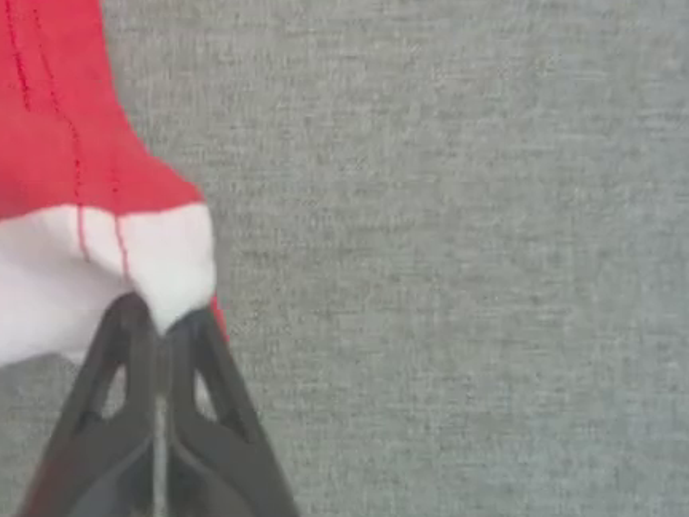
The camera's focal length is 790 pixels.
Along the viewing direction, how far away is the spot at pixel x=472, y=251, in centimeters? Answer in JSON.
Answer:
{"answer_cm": 16.4}
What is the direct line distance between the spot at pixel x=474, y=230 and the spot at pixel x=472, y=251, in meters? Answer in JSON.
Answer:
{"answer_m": 0.004}
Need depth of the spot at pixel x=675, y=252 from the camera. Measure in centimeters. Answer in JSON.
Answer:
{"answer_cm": 17.1}
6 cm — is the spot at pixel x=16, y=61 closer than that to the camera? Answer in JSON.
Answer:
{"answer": false}
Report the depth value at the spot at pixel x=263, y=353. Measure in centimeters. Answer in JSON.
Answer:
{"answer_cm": 15.6}
